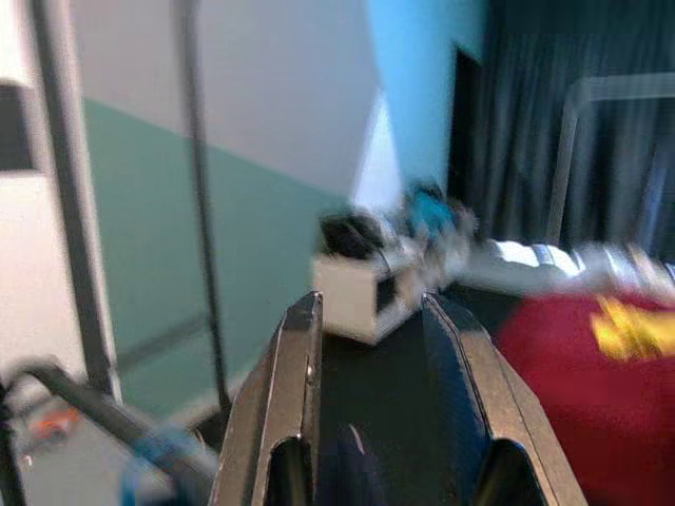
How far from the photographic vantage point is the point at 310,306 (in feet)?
0.341

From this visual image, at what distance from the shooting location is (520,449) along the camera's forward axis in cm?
6.4

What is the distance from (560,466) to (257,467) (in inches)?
1.77

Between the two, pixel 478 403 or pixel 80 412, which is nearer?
pixel 478 403

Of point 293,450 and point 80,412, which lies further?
point 80,412

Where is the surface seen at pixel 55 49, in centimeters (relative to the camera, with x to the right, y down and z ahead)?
(-67.0, -47.6, 103.0)

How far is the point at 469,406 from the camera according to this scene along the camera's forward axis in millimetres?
73

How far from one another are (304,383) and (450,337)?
0.103ft

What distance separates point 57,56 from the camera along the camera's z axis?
1035 millimetres

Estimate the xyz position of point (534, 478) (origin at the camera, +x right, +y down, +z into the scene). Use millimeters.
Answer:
(29, 34, 61)

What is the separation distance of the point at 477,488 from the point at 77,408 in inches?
15.02

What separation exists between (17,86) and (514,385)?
1.267 meters

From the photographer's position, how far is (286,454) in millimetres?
66

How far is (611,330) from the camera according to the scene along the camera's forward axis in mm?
1173

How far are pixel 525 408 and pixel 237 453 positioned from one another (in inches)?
1.87

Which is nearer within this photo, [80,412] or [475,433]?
[475,433]

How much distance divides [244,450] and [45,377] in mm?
401

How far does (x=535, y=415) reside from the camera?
7.0cm

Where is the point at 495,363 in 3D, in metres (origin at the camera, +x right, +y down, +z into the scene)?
(0.030, 0.022, 0.079)

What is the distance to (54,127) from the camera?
107.2 centimetres

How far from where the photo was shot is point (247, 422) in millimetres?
71
